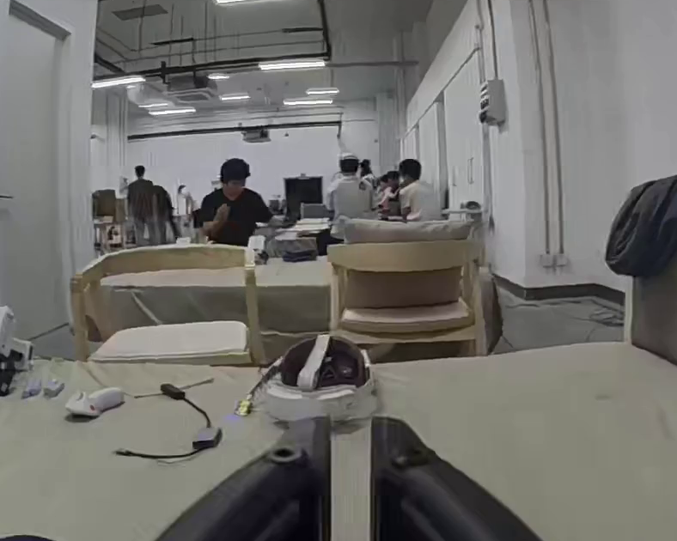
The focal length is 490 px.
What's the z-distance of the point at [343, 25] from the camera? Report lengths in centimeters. 727 cm
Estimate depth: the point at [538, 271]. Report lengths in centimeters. 374 cm
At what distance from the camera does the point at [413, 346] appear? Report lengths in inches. 69 in
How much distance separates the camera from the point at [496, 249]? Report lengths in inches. 177 in
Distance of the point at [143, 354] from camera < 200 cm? yes
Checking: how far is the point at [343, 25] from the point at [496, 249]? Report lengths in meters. 4.92 m
